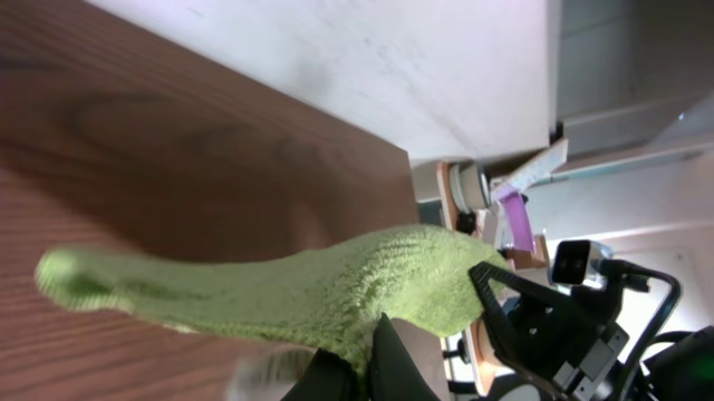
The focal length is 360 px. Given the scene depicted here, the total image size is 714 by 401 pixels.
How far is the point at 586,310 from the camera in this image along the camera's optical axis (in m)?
0.281

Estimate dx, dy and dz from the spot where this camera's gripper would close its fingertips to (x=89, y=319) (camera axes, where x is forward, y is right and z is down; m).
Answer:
(0.162, -0.192, 0.051)

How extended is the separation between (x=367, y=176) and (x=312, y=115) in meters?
0.194

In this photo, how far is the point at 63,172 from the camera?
0.260 meters

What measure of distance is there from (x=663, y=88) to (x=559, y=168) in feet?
3.460

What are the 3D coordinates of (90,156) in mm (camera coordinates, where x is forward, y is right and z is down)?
(278, -209, -35)

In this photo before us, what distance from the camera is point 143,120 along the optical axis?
0.323 meters

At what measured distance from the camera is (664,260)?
109.24 inches

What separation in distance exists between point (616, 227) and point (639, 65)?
8.054 feet

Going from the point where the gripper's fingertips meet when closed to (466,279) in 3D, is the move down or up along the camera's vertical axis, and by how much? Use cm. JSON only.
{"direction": "down", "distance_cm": 2.4}

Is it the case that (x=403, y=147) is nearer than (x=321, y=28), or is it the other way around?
(x=321, y=28)

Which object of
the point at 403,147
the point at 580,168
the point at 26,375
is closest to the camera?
the point at 26,375

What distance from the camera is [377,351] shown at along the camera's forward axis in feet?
0.229

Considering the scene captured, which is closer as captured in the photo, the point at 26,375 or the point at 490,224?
the point at 26,375

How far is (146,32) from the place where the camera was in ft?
1.125

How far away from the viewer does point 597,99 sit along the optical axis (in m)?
1.102

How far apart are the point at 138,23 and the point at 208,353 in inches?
12.56

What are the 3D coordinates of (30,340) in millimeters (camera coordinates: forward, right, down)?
(227, -208, 88)

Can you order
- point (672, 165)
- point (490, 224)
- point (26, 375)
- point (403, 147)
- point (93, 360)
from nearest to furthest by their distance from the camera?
point (26, 375) < point (93, 360) < point (403, 147) < point (490, 224) < point (672, 165)

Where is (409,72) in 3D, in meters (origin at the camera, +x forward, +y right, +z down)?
(0.598, 0.083, -0.213)

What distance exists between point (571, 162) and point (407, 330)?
1.790 metres

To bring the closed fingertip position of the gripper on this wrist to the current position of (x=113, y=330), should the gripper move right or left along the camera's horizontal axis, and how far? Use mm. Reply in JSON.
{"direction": "left", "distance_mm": 184}

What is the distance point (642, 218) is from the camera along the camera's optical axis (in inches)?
109.64

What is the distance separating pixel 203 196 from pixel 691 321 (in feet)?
12.355

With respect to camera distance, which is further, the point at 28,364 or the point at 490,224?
the point at 490,224

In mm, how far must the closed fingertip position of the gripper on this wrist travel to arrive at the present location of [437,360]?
896

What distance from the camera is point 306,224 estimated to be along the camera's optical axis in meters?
0.511
